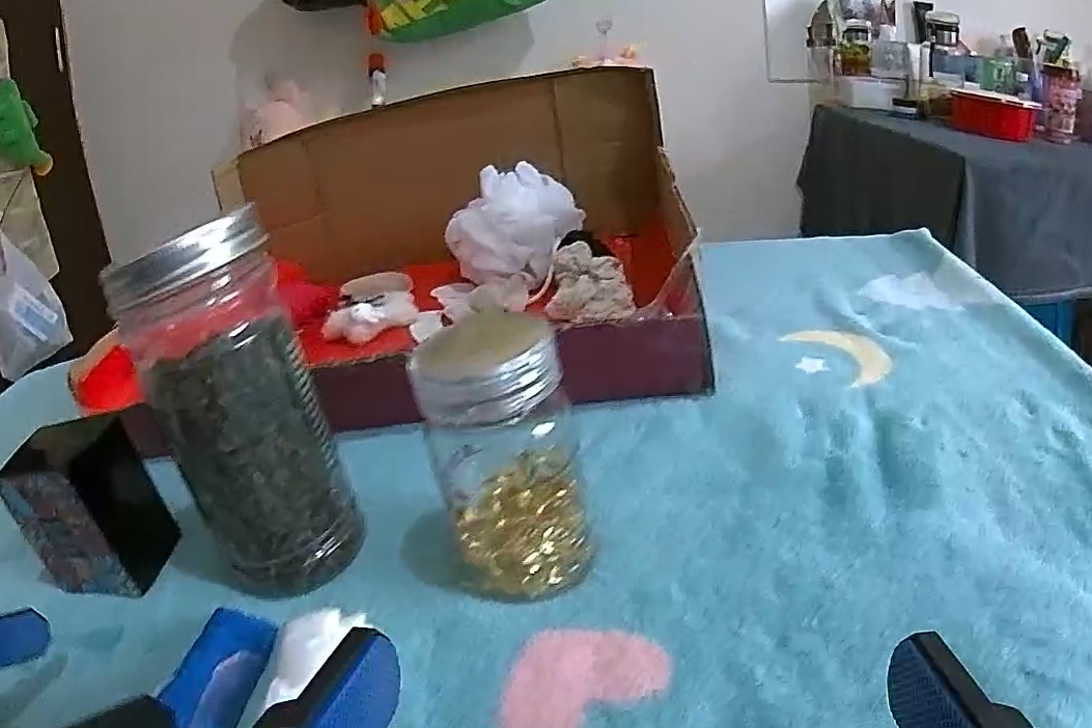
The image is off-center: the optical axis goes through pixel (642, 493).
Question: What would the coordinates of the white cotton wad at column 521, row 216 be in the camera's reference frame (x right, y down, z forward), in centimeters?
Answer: (-7.7, -15.7, 38.9)

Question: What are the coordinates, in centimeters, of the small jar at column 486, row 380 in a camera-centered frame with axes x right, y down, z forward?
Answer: (-3.8, -2.0, 15.5)

